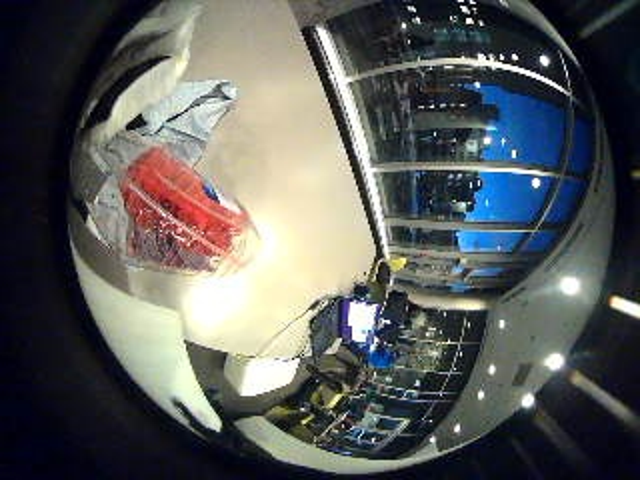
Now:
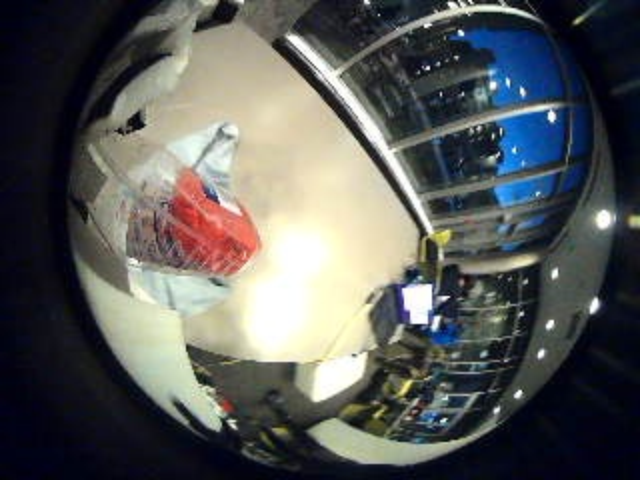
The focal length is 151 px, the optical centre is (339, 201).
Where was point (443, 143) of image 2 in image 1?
[421, 177]
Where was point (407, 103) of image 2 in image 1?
[401, 131]
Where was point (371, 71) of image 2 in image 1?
[379, 90]
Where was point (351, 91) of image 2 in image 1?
[354, 101]
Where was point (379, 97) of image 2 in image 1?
[378, 116]
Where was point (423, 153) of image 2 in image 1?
[400, 181]
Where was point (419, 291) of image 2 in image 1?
[364, 309]
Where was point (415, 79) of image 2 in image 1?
[416, 111]
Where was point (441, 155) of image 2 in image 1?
[415, 188]
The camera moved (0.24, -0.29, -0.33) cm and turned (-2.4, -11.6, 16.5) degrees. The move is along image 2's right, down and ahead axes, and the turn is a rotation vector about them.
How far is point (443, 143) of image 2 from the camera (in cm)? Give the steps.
In image 1: (421, 177)
Lens distortion: too large to triangulate
Depth ≈ 189.9 cm
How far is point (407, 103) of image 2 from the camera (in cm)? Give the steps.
In image 1: (401, 131)
Lens distortion: too large to triangulate
Depth ≈ 157.8 cm
